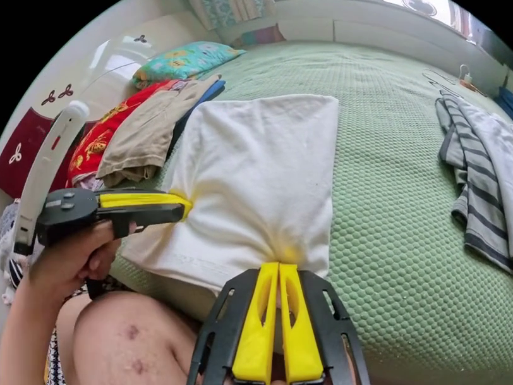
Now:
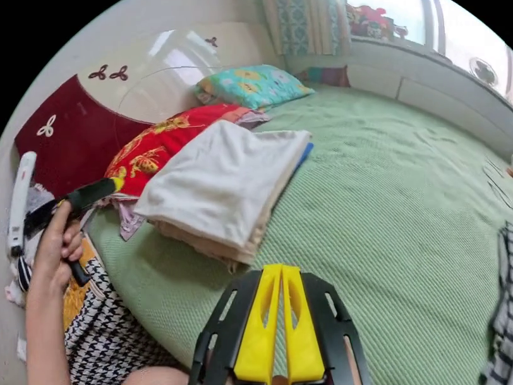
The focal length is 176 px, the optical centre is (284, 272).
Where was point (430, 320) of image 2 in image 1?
[334, 151]
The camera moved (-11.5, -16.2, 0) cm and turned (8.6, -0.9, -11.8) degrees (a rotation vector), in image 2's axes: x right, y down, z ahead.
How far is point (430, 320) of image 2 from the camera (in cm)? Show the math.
Match in image 1: (334, 151)
Lens distortion: too large to triangulate
Depth ≈ 18.7 cm
